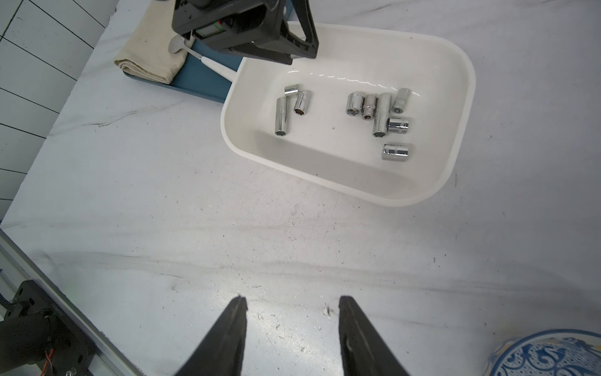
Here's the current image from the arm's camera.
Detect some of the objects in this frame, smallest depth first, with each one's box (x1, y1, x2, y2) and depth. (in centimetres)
- silver metal socket: [382, 144, 409, 162], 24.9 cm
- silver metal socket: [387, 118, 409, 134], 25.4 cm
- silver metal socket: [391, 88, 411, 114], 25.9 cm
- silver metal socket: [372, 93, 392, 137], 25.9 cm
- silver metal socket: [362, 94, 377, 120], 27.1 cm
- silver metal socket: [346, 92, 364, 116], 27.4 cm
- white plastic tray: [221, 24, 475, 206], 28.0 cm
- silver metal socket: [275, 97, 288, 136], 28.9 cm
- silver metal socket: [294, 91, 311, 115], 29.2 cm
- silver metal socket: [284, 84, 300, 98], 30.2 cm
- blue tray: [124, 0, 293, 103], 36.7 cm
- spoon with white handle: [168, 35, 237, 82], 37.0 cm
- beige cloth: [114, 0, 187, 84], 37.4 cm

